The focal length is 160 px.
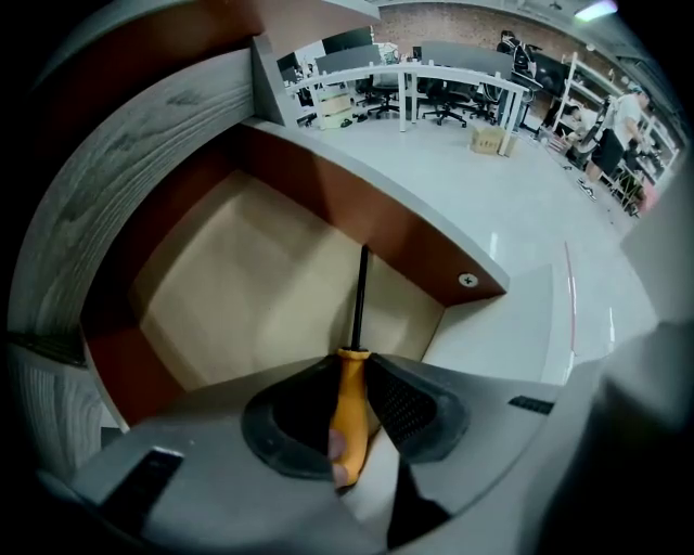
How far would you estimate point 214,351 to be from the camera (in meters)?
0.087

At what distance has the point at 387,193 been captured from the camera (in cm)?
7.4

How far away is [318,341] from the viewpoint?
102 mm

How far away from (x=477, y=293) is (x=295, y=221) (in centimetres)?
13.8

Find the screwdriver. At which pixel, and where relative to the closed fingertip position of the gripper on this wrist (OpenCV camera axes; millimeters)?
(348, 400), offset (-8, 32, -15)

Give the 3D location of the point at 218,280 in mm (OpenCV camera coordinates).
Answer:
(-94, 3, 101)

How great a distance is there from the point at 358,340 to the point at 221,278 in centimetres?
10.7

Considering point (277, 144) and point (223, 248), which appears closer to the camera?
point (277, 144)

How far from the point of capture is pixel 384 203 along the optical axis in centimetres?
8.0

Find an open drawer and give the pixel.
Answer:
[271, 292]

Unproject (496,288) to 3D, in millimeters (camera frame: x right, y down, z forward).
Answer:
(83, 8, 74)

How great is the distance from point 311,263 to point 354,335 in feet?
0.187

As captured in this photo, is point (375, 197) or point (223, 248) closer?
point (375, 197)

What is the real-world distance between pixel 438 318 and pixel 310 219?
128mm

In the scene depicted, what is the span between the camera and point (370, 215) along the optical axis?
9.3cm

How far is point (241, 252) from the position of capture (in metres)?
0.109

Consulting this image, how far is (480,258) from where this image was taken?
72 mm

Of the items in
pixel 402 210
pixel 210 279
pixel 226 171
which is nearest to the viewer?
pixel 402 210

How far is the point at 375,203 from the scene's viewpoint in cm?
8.3
